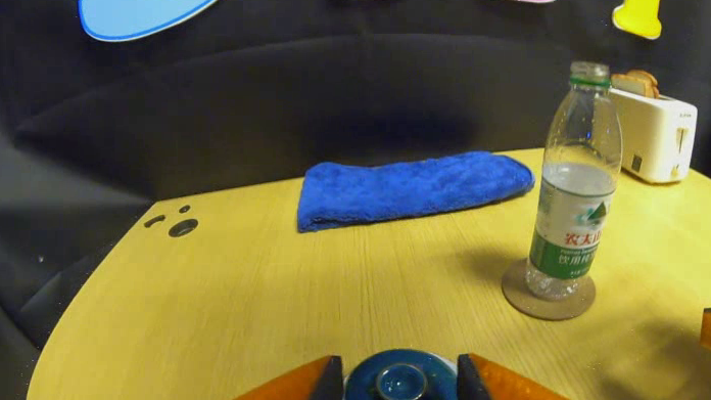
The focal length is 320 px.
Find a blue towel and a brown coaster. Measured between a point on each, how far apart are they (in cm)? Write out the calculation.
Blue towel: at (452, 183), depth ≈ 47.4 cm
Brown coaster: at (541, 309), depth ≈ 25.4 cm
Offset across the image ≈ 15.1 cm
Depth offset = 47.4 - 25.4 = 22.0 cm
Total distance = √(offset across the image² + depth offset²) = √(15.1² + 22.0²) = 26.7 cm
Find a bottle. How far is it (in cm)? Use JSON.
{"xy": [582, 145], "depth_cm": 18.7}
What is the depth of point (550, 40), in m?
0.435
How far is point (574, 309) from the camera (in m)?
0.247
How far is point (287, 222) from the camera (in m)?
0.454
